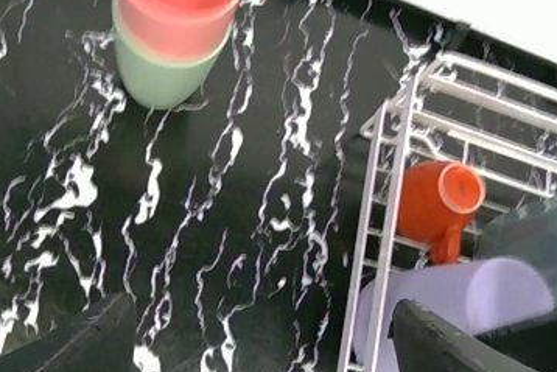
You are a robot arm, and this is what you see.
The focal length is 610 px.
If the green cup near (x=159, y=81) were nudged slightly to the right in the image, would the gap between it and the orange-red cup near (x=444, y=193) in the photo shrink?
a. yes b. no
a
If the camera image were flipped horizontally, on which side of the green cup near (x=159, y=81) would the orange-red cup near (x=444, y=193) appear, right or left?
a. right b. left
b
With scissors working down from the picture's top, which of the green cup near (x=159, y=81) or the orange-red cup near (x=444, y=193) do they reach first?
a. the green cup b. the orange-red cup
a
